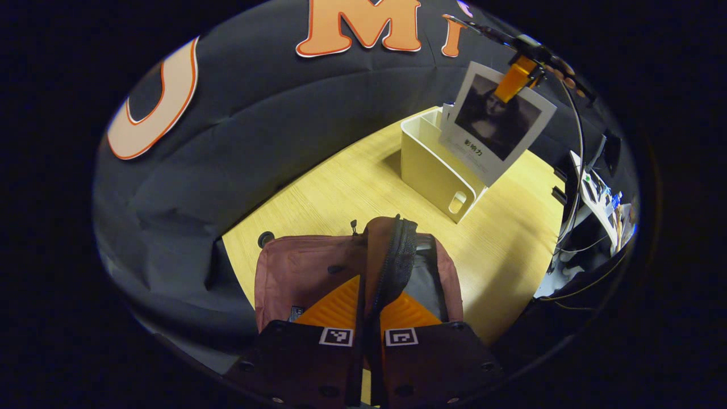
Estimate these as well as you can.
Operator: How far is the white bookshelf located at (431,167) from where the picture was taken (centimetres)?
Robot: Estimated at 37.7 cm.
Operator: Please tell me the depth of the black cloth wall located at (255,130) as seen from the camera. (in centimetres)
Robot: I'd estimate 30.0 cm.
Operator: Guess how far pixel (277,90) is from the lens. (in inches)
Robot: Maybe 9.9 in.
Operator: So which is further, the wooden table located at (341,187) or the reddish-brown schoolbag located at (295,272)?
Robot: The more distant is the wooden table.
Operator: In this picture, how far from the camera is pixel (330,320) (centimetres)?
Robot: I'd estimate 7.9 cm.
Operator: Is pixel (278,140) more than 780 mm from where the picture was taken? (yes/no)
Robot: No
